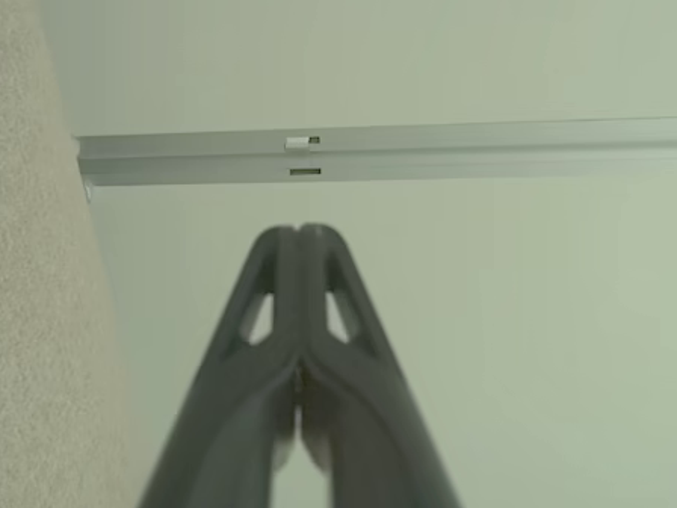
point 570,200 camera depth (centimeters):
81.8
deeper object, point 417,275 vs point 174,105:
point 417,275
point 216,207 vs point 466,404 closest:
point 216,207
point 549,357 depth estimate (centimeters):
96.8
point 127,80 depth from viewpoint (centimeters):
74.3
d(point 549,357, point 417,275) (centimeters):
21.2
